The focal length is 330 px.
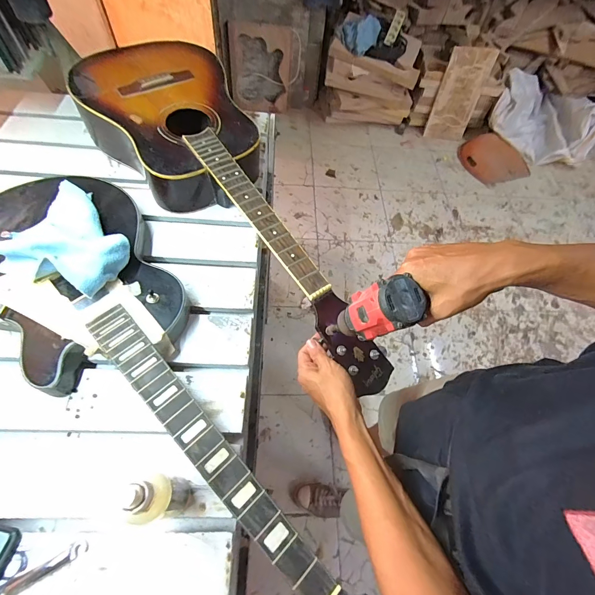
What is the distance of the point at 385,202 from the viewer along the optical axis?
185.4 centimetres

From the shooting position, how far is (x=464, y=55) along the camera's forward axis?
1.775m

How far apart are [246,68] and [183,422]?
2.193 metres

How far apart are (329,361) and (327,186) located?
1.581m

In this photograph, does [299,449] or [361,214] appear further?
[361,214]

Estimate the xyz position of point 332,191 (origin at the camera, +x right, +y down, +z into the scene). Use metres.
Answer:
(0.199, -0.598, 1.855)

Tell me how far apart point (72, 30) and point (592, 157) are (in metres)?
3.100

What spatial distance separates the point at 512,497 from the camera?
270 millimetres

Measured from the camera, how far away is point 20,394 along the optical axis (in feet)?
1.597

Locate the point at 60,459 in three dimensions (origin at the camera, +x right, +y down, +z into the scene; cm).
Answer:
(-33.1, 22.6, 46.2)

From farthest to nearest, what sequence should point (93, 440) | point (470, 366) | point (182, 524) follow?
1. point (470, 366)
2. point (93, 440)
3. point (182, 524)

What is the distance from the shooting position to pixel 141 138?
617 mm

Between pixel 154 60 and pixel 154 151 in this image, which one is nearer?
pixel 154 151

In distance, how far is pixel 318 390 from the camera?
0.464m

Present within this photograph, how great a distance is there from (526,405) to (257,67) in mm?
2284

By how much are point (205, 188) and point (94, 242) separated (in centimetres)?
23.1

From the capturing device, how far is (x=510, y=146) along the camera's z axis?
2016 mm

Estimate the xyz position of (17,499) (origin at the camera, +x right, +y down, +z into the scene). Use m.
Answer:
(-0.358, 0.259, 0.422)

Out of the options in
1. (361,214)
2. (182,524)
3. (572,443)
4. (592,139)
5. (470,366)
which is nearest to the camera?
(572,443)

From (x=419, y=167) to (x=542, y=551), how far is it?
213.7 cm

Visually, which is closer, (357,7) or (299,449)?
(299,449)

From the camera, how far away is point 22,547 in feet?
1.294

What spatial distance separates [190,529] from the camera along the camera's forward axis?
1.412ft
